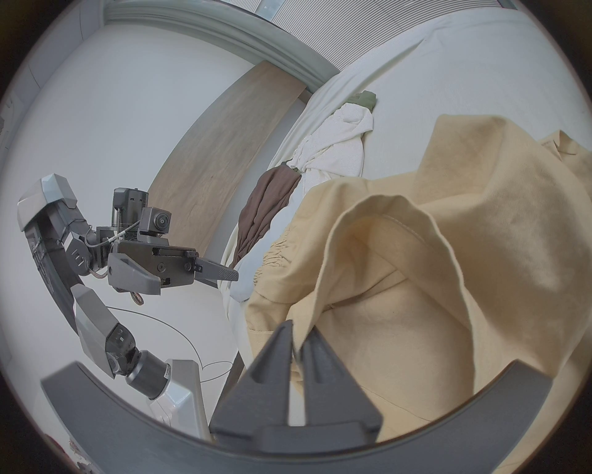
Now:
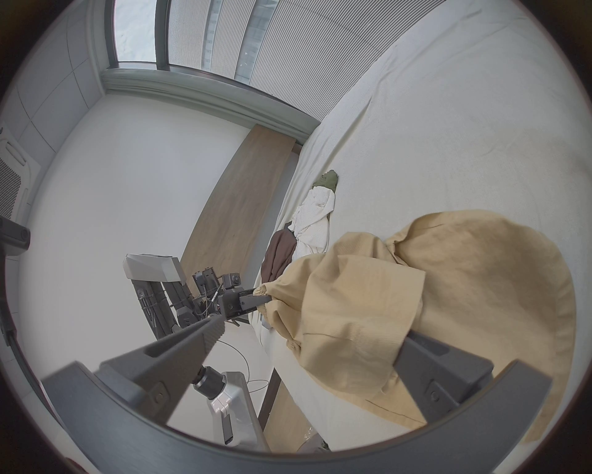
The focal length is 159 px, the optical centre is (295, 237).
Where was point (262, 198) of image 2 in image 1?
[255, 138]
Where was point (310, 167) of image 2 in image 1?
[324, 105]
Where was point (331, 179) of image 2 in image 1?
[367, 98]
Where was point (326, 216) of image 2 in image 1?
[361, 136]
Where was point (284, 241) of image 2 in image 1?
[278, 178]
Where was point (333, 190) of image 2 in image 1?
[370, 110]
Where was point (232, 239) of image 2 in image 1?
[209, 180]
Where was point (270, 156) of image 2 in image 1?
[274, 95]
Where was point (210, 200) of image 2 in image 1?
[191, 130]
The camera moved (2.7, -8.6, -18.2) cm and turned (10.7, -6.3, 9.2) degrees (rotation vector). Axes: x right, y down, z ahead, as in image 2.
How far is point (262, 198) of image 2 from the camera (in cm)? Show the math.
Same point in image 1: (255, 138)
Lens distortion: too large to triangulate
Depth ≈ 108.0 cm
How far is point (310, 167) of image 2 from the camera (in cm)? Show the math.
Same point in image 1: (324, 105)
Lens distortion: too large to triangulate
Depth ≈ 81.9 cm
